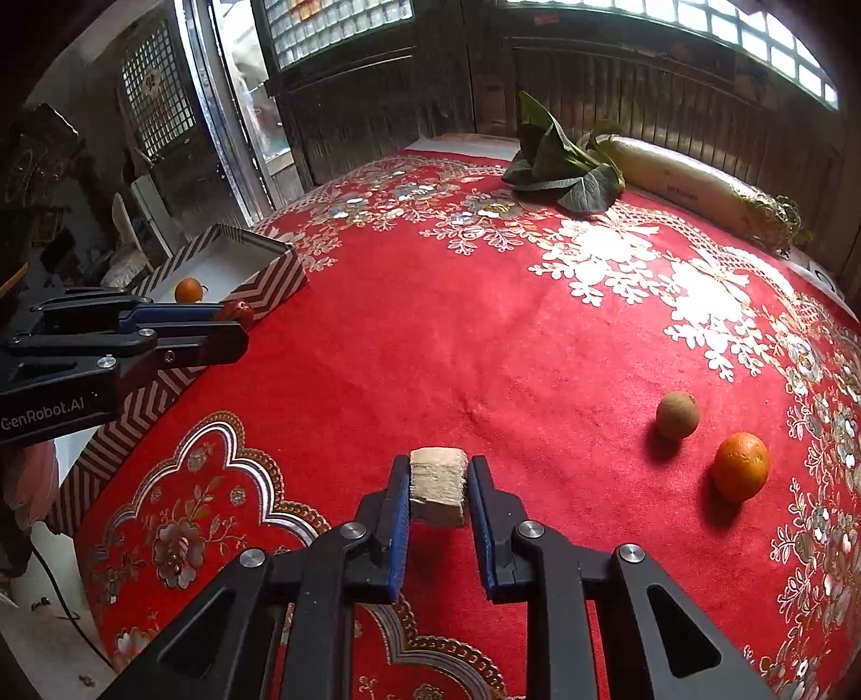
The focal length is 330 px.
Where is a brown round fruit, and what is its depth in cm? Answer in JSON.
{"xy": [677, 417], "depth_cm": 12.8}
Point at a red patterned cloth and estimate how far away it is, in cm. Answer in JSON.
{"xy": [467, 317], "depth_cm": 20.6}
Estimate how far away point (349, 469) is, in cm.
15.5
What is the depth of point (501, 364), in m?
0.181
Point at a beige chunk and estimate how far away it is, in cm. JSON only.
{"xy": [437, 470], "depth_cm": 10.7}
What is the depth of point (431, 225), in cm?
28.6
